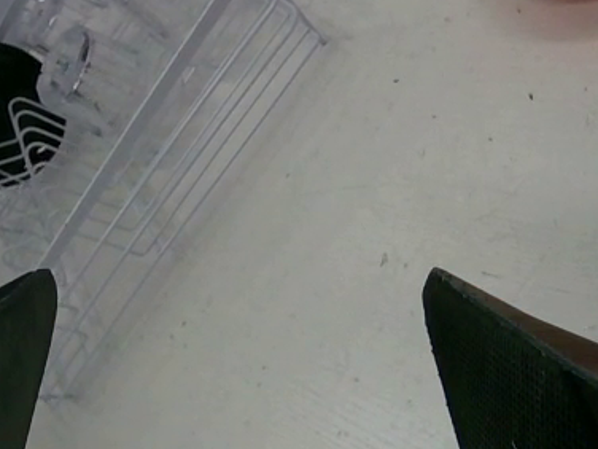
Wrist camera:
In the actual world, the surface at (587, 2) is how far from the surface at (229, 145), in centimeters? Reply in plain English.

25.7 cm or so.

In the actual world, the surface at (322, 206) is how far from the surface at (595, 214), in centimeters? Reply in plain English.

16.0 cm or so.

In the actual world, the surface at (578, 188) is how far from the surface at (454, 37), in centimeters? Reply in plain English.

12.1 cm or so.

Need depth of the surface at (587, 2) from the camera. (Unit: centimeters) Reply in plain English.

Roughly 32.3 cm from the viewpoint.

